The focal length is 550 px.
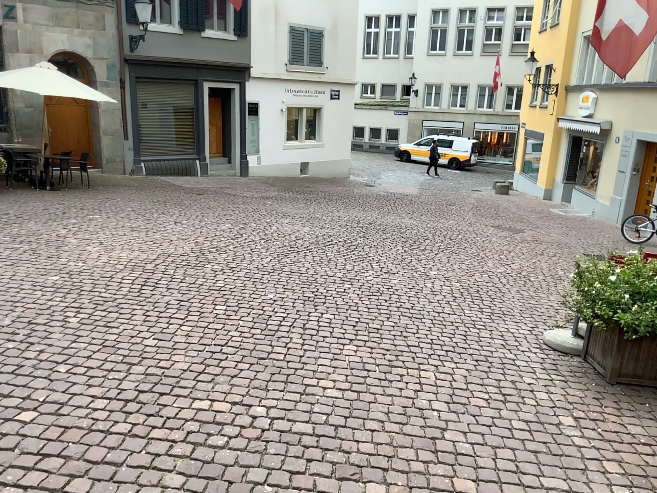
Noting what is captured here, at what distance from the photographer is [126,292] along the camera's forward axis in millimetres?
4789

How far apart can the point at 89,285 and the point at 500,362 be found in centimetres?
356

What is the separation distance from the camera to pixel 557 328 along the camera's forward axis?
4.82 m

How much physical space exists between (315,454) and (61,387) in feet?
4.86

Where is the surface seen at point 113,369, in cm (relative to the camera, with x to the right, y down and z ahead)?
(-126, 74, 329)

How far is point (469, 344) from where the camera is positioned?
4.32m

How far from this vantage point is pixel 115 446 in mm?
2506

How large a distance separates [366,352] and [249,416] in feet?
4.22

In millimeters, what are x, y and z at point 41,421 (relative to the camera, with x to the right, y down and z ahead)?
(-1372, 848, 2664)

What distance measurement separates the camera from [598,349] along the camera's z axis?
4.06 m

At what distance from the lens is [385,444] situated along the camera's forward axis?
273 centimetres

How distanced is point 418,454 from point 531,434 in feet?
2.40

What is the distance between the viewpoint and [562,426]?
309 centimetres

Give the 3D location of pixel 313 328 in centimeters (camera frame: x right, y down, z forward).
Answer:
(-8, 65, 433)

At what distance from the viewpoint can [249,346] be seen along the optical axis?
3.85m

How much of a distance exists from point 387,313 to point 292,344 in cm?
123

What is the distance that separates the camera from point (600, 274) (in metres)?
3.97
